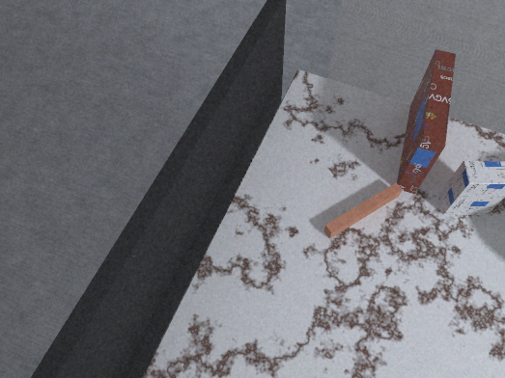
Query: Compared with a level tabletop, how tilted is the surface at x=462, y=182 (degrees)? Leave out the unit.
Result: 90
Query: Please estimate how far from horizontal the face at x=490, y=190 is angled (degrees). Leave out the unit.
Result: 90
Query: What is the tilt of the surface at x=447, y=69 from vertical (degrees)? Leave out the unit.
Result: 90
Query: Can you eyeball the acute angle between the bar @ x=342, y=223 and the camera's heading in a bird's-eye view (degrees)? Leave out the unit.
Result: 62
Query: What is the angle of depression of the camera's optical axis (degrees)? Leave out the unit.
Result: 62
